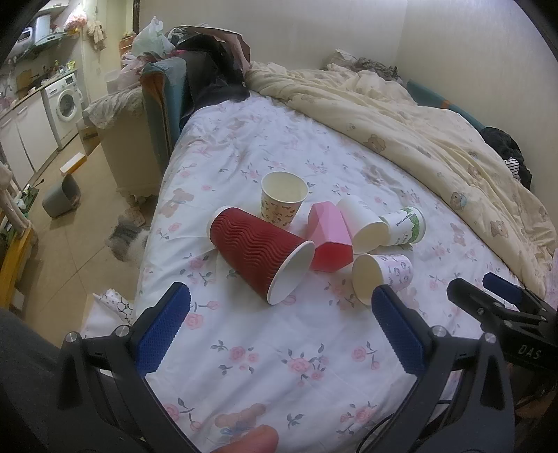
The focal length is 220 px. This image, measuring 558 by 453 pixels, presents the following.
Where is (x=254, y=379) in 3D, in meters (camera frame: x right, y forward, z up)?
(-0.027, 0.179, -0.161)

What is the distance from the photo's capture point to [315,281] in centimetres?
28.6

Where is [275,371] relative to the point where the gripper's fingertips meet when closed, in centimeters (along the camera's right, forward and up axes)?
(-0.5, 6.0, -12.3)

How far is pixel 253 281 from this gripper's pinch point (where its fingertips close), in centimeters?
10.5

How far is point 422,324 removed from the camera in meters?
0.07

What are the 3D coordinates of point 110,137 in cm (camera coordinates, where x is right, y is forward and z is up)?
(-64.1, 57.3, 32.9)

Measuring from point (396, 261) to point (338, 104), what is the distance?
1.820ft

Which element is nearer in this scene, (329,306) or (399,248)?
(329,306)

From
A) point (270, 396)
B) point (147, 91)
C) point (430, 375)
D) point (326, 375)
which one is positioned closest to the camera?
point (430, 375)

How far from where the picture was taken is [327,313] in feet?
0.83

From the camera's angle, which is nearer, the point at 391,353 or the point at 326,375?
the point at 326,375

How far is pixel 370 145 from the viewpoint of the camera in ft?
1.81

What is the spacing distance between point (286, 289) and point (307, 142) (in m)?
0.41

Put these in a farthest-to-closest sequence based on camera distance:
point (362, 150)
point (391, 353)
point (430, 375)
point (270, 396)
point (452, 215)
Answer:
point (362, 150)
point (452, 215)
point (391, 353)
point (270, 396)
point (430, 375)

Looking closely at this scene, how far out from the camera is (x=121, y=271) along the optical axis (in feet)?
2.36

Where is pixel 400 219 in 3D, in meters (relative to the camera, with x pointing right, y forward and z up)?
(0.197, 0.312, 0.008)

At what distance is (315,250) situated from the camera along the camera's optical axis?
0.877 feet

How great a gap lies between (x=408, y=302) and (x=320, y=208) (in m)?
0.20

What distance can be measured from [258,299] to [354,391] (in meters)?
0.17

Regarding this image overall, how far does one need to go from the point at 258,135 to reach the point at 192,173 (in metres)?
0.22

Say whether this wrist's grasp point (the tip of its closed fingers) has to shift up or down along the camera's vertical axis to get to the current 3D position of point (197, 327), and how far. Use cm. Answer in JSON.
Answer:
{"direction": "down", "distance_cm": 7.7}

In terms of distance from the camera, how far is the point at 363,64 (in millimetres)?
1153

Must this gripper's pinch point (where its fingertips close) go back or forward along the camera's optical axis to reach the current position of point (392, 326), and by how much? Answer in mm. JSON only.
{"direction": "back", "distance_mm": 49}

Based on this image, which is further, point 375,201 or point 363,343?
point 375,201

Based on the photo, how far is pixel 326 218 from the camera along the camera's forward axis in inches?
11.69

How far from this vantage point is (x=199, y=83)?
0.63 m

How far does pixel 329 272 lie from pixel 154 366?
26.6 centimetres
